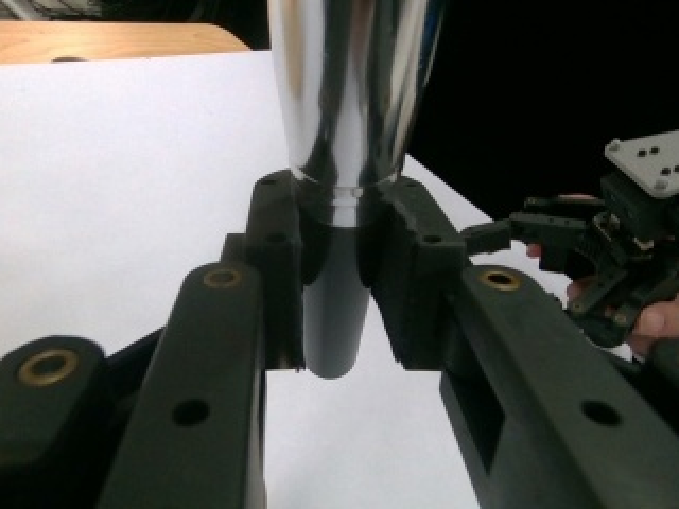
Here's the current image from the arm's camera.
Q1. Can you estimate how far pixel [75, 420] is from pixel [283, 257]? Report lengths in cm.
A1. 4.2 cm

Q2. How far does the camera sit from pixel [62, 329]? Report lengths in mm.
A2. 206 mm

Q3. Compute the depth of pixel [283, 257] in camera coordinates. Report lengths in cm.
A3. 8.2 cm

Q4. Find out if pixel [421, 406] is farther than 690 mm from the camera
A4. no

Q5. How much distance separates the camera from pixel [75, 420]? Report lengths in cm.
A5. 5.0 cm

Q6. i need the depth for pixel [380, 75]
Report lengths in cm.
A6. 7.1 cm

